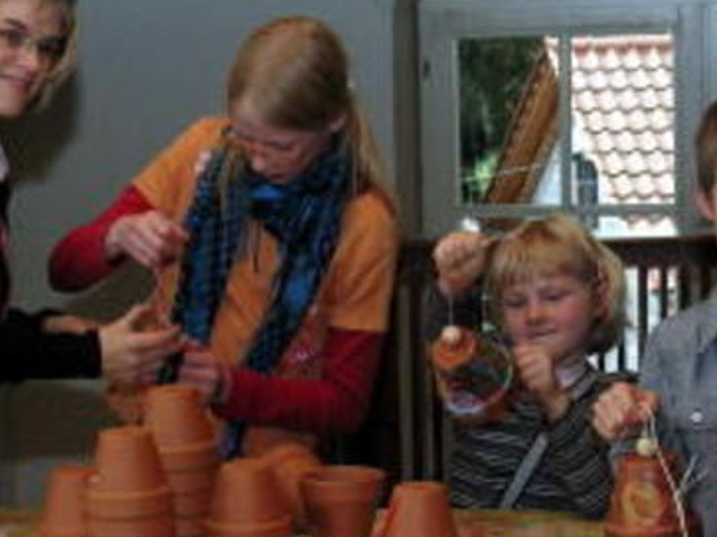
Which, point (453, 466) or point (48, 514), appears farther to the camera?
point (453, 466)

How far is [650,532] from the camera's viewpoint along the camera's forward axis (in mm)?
2141

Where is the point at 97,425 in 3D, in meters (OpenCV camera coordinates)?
(-0.68, 0.41, 4.59)

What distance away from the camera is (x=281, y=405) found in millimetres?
2651

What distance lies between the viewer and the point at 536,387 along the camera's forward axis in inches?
95.0

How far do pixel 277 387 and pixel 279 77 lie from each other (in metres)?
0.47

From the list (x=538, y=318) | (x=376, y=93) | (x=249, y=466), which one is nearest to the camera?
(x=249, y=466)

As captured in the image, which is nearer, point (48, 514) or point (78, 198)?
point (48, 514)

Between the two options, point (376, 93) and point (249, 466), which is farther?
point (376, 93)

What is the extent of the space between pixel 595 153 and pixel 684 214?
11.0 inches

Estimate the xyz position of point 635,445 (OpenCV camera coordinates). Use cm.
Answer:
(37, 24, 231)

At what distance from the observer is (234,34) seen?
4.40 m

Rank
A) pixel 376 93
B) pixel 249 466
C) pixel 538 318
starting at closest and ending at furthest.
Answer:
pixel 249 466, pixel 538 318, pixel 376 93

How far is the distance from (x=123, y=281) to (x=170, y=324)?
6.30 ft

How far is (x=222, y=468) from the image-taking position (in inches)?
83.0

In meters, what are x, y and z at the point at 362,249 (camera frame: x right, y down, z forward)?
(0.01, -0.03, 2.74)

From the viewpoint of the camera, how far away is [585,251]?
259cm

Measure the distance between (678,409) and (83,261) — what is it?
38.7 inches

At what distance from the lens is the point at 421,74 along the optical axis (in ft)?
14.5

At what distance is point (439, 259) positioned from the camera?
99.7 inches

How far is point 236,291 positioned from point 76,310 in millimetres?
1816

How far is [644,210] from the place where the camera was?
4.49m

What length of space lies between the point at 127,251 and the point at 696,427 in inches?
35.8
